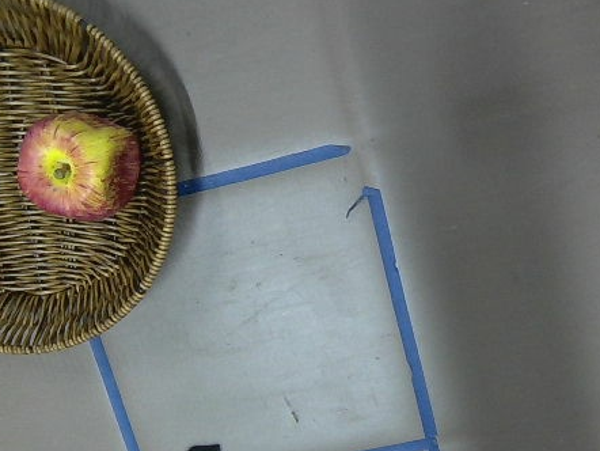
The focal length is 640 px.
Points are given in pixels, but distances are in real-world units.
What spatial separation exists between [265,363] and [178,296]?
85mm

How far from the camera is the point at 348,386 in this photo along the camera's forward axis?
0.492 meters

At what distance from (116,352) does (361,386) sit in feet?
0.645

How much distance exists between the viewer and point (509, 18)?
420mm

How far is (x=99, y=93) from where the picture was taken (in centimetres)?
46.9

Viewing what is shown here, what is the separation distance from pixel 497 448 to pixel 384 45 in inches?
12.59

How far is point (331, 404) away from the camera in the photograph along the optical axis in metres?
0.497

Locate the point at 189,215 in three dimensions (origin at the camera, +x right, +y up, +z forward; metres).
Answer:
(-0.082, 0.007, 0.482)

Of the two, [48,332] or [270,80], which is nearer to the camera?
[270,80]

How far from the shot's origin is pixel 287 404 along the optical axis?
503mm

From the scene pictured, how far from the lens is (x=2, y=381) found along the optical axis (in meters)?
0.534

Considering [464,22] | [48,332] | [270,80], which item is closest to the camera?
[464,22]

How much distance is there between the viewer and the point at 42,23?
0.446m

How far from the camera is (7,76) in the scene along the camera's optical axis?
0.475 meters

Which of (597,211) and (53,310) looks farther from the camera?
(53,310)

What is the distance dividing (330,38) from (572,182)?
0.197 m

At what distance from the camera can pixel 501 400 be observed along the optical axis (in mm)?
476

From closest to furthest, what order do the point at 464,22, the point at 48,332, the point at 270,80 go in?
the point at 464,22 < the point at 270,80 < the point at 48,332

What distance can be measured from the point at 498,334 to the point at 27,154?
0.347 meters

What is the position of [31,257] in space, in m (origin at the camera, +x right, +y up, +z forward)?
(-0.202, -0.025, 0.500)

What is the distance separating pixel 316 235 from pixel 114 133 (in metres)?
0.154

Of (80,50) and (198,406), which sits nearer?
(80,50)

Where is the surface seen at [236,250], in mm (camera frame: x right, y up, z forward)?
(-47, -19, 482)
